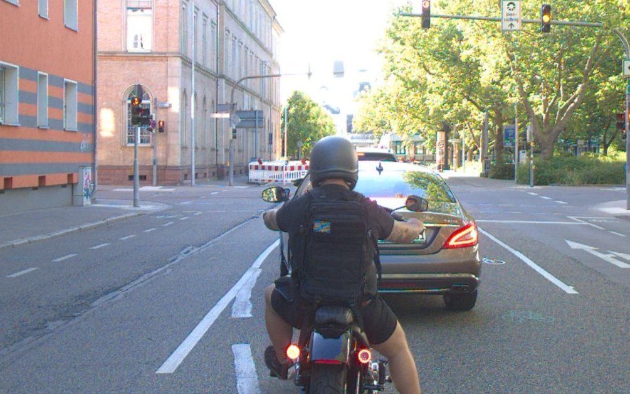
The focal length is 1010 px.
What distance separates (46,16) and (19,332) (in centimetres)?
1914

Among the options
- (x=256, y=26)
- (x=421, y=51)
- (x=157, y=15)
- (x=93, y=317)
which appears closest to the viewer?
(x=93, y=317)

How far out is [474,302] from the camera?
9993 millimetres

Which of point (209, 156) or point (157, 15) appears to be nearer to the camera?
point (157, 15)

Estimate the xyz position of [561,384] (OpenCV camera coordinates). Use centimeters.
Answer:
(171, 124, 696)

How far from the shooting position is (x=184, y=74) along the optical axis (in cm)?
4991

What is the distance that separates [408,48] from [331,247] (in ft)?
236

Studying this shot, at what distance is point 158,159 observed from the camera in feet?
159

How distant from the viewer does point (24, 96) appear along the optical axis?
25.3 m

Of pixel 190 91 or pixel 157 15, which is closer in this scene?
pixel 157 15

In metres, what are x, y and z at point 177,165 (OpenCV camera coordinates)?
(-6.49, -1.42, 48.62)

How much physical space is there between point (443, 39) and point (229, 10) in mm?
15599

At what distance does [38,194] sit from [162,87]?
72.7ft

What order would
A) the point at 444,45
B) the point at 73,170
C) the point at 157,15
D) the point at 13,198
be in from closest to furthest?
the point at 13,198, the point at 73,170, the point at 157,15, the point at 444,45

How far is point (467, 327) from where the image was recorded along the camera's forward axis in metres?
9.16

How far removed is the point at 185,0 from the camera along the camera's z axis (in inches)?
1961

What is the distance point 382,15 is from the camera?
244ft

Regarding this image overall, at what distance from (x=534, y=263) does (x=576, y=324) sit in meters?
5.23

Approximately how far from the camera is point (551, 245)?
17667mm

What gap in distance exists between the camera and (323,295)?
4.92m

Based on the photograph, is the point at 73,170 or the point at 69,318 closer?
the point at 69,318

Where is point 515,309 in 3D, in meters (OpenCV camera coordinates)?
(1.99, 1.07, 10.00)

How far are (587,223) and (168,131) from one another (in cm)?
2844
